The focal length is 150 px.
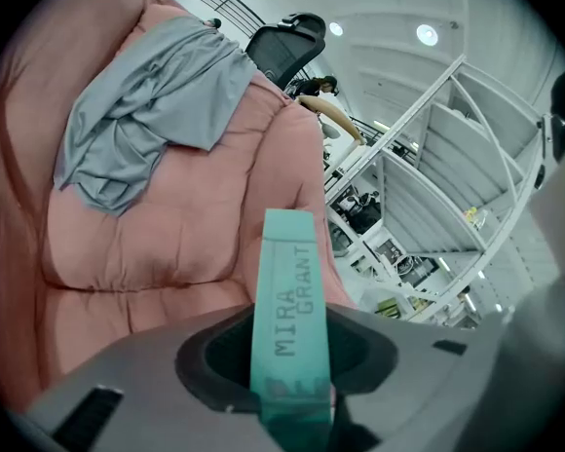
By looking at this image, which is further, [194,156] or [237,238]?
[237,238]

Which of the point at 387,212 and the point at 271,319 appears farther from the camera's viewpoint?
the point at 387,212

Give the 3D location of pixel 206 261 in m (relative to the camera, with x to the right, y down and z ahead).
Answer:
(-0.154, 0.071, 0.272)

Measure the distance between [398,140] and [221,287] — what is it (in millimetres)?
6552

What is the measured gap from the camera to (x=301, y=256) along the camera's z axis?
0.312 feet

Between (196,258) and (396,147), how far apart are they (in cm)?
639.5

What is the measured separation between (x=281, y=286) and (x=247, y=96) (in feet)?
1.144

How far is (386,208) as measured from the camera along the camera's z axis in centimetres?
121.1

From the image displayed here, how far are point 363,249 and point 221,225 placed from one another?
0.534m

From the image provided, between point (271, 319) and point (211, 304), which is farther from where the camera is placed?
point (211, 304)

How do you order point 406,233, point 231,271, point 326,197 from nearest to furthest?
point 231,271
point 326,197
point 406,233

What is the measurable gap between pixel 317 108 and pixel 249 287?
691mm

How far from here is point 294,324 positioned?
2.73 inches

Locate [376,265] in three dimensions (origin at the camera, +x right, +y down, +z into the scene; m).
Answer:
(0.369, 0.154, 0.506)

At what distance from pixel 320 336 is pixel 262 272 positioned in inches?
1.97

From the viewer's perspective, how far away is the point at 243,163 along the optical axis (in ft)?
1.018

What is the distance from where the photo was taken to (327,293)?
0.267m

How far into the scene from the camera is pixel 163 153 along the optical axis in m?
0.188

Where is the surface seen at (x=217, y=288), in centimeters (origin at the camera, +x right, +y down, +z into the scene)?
(-13.6, 13.2, 27.9)

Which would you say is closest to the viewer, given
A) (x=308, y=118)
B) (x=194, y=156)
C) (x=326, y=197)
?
(x=194, y=156)

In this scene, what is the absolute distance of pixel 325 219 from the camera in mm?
357

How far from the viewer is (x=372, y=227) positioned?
2112mm

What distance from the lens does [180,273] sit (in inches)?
9.60
